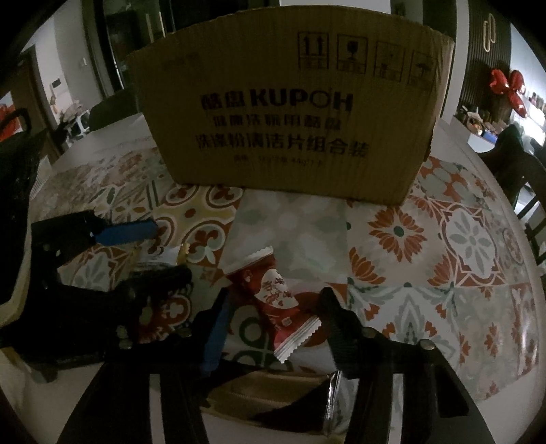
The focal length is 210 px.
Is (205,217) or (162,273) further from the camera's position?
(205,217)

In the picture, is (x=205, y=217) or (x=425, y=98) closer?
(x=425, y=98)

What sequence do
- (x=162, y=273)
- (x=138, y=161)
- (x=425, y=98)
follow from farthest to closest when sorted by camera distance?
(x=138, y=161), (x=162, y=273), (x=425, y=98)

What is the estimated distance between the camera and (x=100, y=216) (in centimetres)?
19.7

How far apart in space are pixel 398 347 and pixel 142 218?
229 mm

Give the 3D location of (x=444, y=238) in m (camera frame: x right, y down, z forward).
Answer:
(0.146, 0.003, 0.140)

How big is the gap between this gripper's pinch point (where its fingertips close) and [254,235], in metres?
0.05

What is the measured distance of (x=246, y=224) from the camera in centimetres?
16.5

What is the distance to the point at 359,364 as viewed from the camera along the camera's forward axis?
0.203 feet

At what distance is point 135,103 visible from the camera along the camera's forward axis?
49.8cm

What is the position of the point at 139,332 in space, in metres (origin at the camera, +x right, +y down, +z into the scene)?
(-0.097, 0.069, 0.115)

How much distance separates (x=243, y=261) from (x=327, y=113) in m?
0.11

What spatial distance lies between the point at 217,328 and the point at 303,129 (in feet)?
0.41

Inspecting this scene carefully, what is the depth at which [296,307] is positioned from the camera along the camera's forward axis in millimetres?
107

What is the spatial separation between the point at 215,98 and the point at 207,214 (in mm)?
97

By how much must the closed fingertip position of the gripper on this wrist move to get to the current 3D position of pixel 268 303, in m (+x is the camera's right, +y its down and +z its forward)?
(-0.005, -0.001, -0.022)

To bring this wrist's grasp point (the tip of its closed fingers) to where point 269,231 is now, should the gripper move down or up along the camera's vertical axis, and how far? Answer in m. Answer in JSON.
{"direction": "up", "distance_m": 0.039}

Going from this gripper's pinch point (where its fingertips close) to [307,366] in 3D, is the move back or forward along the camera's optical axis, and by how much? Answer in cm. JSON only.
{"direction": "back", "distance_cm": 2.8}

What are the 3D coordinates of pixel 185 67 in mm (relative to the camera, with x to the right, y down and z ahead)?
(-60, -111, 96)

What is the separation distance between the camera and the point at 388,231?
5.90 inches

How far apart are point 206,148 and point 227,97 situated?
52 mm

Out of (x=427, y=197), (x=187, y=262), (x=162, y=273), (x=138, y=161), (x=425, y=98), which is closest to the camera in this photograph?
(x=425, y=98)

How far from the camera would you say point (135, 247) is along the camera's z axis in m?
0.16

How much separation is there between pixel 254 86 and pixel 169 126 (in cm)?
8.2

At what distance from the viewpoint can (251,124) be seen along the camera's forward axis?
0.426ft

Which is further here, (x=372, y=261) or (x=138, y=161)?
(x=138, y=161)

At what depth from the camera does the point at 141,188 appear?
0.21 metres
